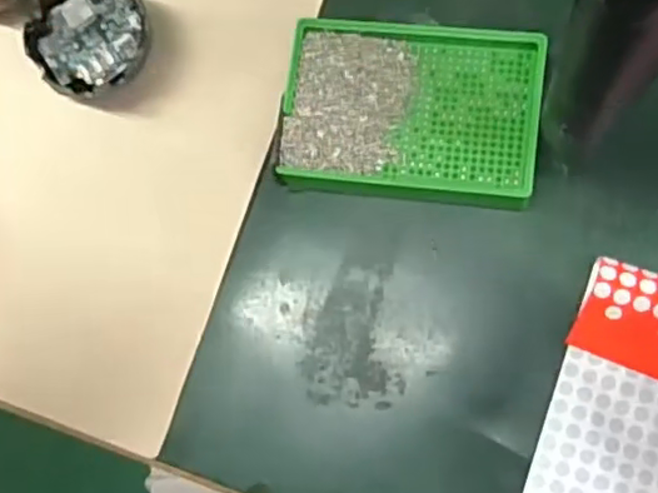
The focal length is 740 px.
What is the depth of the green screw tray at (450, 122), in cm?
41.0
